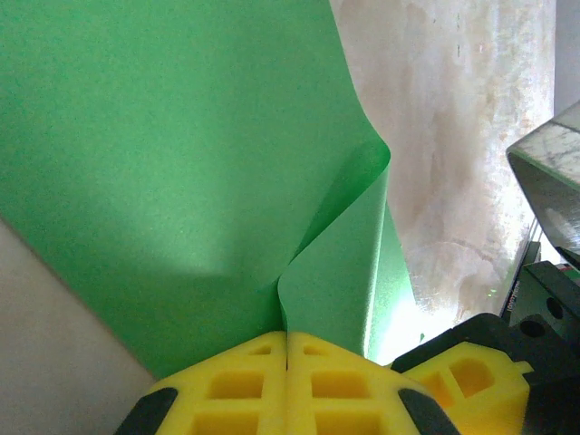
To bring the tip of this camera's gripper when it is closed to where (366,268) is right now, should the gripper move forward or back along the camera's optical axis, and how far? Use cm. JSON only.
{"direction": "forward", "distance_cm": 2.1}

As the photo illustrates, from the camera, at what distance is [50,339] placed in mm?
59

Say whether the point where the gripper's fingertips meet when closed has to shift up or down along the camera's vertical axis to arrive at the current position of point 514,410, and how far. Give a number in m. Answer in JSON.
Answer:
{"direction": "down", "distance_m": 0.019}

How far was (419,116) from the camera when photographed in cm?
15.5

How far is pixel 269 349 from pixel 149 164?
4.8 cm

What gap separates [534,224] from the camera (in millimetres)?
395

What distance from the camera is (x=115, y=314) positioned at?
6.6 cm

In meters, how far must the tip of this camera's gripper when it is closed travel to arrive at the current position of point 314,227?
0.036

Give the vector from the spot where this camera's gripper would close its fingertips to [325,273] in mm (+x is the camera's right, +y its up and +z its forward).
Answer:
(12, 19, 13)

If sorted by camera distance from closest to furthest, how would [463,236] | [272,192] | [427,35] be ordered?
[272,192] < [427,35] < [463,236]

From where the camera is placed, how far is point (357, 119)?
4.71 inches

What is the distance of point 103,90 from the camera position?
62mm

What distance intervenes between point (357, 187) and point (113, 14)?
0.085 m

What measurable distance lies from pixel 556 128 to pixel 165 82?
7.9cm

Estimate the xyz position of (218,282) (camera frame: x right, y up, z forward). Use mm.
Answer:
(-15, -14, 83)

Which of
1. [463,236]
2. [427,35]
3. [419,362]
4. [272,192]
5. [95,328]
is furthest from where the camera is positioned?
[463,236]

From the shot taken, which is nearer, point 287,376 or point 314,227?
point 287,376

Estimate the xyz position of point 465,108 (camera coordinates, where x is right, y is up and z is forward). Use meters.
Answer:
(0.102, 0.063, 0.198)

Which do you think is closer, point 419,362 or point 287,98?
point 287,98

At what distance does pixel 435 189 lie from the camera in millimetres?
175

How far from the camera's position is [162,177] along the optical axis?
0.071 m

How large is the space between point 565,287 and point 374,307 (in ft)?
0.201

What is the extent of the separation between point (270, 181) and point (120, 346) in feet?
0.166

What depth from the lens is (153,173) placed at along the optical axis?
7.0 cm

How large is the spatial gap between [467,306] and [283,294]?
0.600 feet

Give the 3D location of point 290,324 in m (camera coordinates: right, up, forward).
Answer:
(0.002, -0.029, 0.099)

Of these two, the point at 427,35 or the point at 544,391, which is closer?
the point at 544,391
